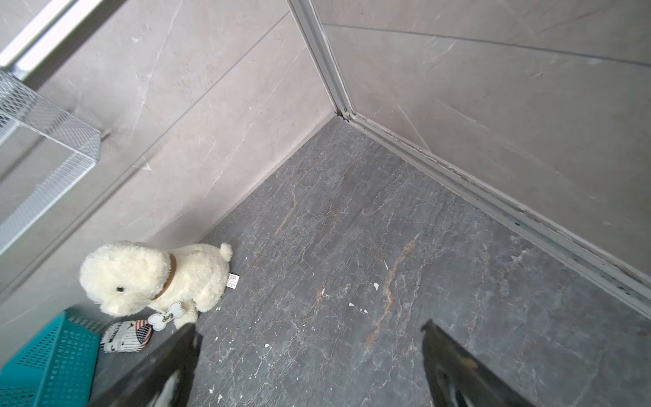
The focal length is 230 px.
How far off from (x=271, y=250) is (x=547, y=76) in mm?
454

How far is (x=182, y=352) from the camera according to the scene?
8.3 centimetres

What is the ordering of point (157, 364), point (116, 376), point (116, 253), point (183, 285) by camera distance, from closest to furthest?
point (157, 364) → point (116, 253) → point (183, 285) → point (116, 376)

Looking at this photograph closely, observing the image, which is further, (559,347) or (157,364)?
(559,347)

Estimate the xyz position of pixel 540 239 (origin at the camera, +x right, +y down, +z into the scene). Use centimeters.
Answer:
(29.1, 4.2, 29.2)

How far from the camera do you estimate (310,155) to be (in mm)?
566

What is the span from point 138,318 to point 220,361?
313mm

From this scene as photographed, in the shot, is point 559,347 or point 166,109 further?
point 166,109

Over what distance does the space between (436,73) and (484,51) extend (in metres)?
0.076

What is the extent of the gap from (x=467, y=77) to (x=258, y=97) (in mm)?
399

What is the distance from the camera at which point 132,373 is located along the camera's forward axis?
68 millimetres

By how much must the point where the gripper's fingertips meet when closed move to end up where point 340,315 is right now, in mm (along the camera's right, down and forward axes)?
(41, 111, 257)

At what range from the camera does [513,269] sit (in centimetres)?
28.5

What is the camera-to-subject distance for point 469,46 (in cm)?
26.0

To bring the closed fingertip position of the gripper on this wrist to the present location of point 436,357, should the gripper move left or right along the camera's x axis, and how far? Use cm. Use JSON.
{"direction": "right", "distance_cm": 4.4}

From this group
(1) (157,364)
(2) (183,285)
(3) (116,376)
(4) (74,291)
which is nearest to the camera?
(1) (157,364)

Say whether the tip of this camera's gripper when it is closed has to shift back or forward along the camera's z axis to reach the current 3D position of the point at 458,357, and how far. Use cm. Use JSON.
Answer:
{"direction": "back", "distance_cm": 2.3}

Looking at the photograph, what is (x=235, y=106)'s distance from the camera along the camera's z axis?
50.2cm

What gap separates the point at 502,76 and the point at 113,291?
0.577m

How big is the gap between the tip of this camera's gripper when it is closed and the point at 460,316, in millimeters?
278

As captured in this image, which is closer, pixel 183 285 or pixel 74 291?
pixel 183 285

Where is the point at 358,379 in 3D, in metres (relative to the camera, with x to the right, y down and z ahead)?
(0.060, 0.218, 0.303)

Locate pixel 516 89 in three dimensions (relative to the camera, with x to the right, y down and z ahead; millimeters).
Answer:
(222, -117, 249)

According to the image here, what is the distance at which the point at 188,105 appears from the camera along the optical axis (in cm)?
46.1

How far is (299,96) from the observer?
1.827 feet

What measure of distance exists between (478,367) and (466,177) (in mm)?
402

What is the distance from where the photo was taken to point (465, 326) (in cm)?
28.0
